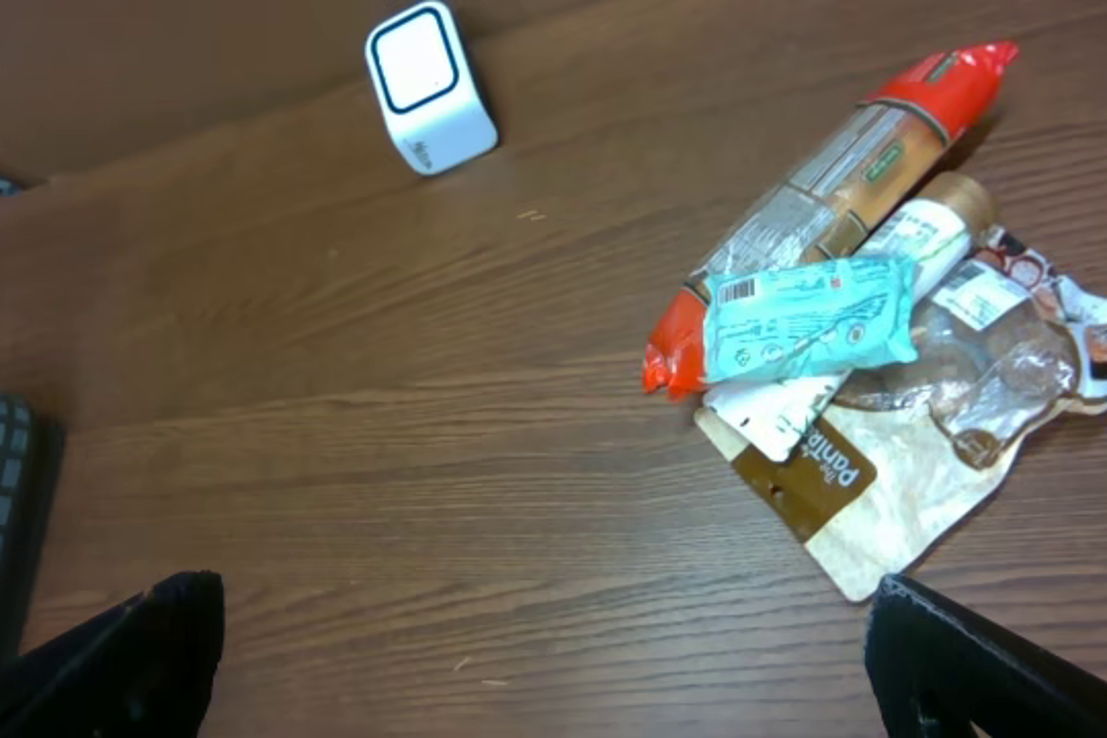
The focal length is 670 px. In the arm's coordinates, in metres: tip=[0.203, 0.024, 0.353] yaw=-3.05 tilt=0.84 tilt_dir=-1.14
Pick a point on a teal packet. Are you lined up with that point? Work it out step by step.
Teal packet: pixel (804, 320)
Going straight down, the gripper lands at: (742, 610)
Gap right in the image: about 0.055 m
Gap up in the image: about 0.164 m
Image right, in the arm's axes = (cos(yaw), sin(yaw)) = (cos(-3.05), sin(-3.05)) = (-0.996, -0.091)
Image up, in the arm's axes = (-sin(yaw), cos(yaw)) = (0.091, -0.996)
Move = gap right * image right + gap up * image up = 0.055 * (-0.996, -0.091) + 0.164 * (0.091, -0.996) = (-0.040, -0.168) m
New position = tip + move = (0.203, 0.024) + (-0.040, -0.168) = (0.163, -0.144) m
Distance to move = sqrt((-0.040)^2 + (-0.168)^2) = 0.173 m
Lined up (within 0.02 m)? 0.173 >= 0.02, so no
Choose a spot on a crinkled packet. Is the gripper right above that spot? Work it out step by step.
Crinkled packet: pixel (1036, 349)
Going straight down, the gripper lands at: (742, 610)
Gap right in the image: about 0.174 m
Gap up in the image: about 0.139 m
Image right, in the arm's axes = (cos(yaw), sin(yaw)) = (cos(-3.05), sin(-3.05)) = (-0.996, -0.091)
Image up, in the arm's axes = (-sin(yaw), cos(yaw)) = (0.091, -0.996)
Move = gap right * image right + gap up * image up = 0.174 * (-0.996, -0.091) + 0.139 * (0.091, -0.996) = (-0.161, -0.154) m
New position = tip + move = (0.203, 0.024) + (-0.161, -0.154) = (0.042, -0.130) m
Distance to move = sqrt((-0.161)^2 + (-0.154)^2) = 0.223 m
Lined up (within 0.02 m)? 0.223 >= 0.02, so no
